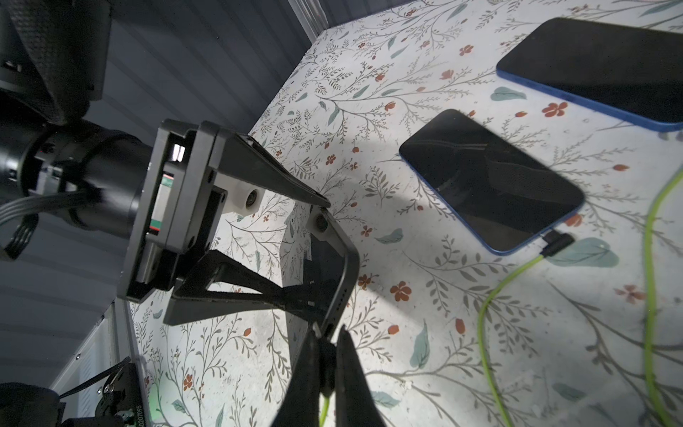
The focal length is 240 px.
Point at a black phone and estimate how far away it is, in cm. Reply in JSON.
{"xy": [508, 198], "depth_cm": 19.1}
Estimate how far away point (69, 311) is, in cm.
44.5
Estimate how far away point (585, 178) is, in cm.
17.7
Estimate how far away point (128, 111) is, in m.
0.443
